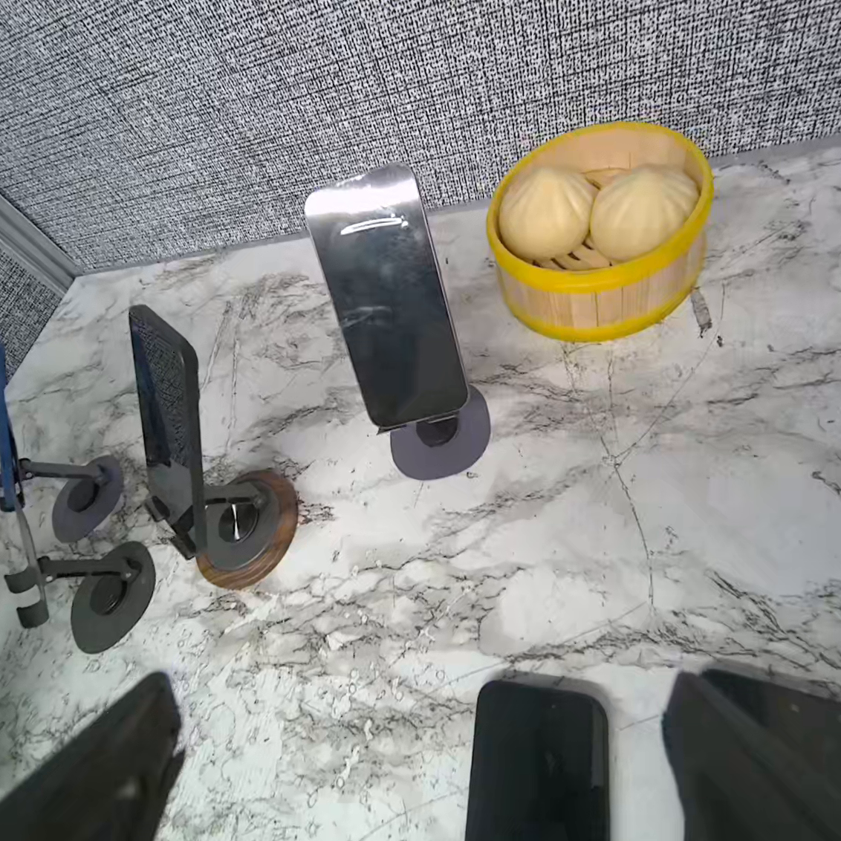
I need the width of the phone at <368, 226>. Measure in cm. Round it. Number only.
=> 7
